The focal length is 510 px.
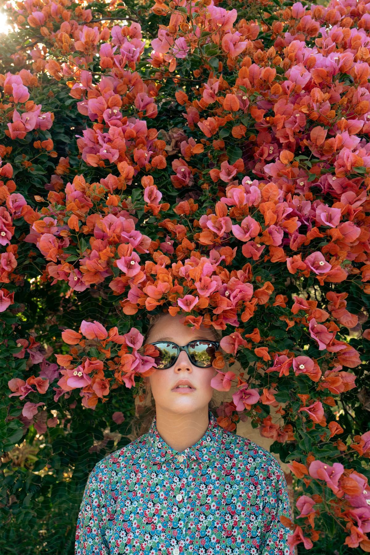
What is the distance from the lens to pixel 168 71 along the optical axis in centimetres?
150

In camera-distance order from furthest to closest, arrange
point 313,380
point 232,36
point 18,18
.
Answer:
1. point 18,18
2. point 232,36
3. point 313,380

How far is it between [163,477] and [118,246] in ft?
2.02

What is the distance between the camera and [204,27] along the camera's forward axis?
1.30 meters

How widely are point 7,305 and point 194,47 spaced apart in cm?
80

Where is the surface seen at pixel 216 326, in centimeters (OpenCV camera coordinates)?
(7, 11, 112)

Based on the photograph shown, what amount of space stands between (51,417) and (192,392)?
580 millimetres

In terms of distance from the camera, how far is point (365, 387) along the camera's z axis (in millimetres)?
1415

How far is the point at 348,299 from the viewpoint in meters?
1.32

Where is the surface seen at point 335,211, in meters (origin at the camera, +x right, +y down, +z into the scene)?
(0.32, -0.14, 1.09)

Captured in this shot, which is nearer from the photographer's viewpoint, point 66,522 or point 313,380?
point 313,380

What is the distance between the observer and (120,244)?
1117 mm

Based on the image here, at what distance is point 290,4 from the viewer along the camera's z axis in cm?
168

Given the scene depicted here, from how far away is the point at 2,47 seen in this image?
1686 mm

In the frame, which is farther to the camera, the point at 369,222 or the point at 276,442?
the point at 276,442

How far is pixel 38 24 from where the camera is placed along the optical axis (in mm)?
1604

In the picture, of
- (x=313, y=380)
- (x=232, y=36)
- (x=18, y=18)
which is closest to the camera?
(x=313, y=380)

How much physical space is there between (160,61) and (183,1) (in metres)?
0.19

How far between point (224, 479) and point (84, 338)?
22.8 inches

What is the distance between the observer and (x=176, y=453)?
1307 mm

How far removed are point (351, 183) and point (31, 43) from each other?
118cm

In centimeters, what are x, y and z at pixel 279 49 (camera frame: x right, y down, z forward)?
(29, -69, 154)

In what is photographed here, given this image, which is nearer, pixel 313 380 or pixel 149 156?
pixel 313 380
